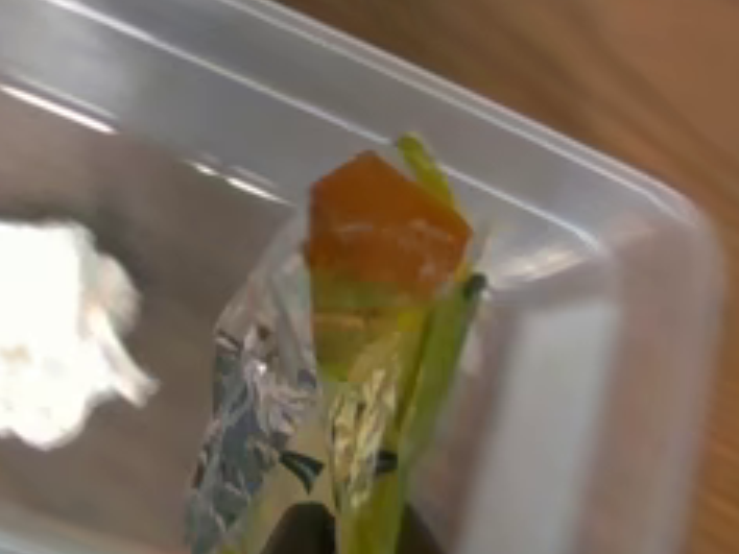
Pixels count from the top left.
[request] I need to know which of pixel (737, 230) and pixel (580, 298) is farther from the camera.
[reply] pixel (737, 230)
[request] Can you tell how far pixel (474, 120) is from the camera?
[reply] approximately 9.8 inches
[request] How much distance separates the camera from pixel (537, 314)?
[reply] approximately 12.5 inches
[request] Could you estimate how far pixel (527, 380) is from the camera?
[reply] approximately 12.2 inches
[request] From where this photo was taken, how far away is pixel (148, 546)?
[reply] approximately 11.6 inches
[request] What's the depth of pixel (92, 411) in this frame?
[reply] approximately 11.6 inches
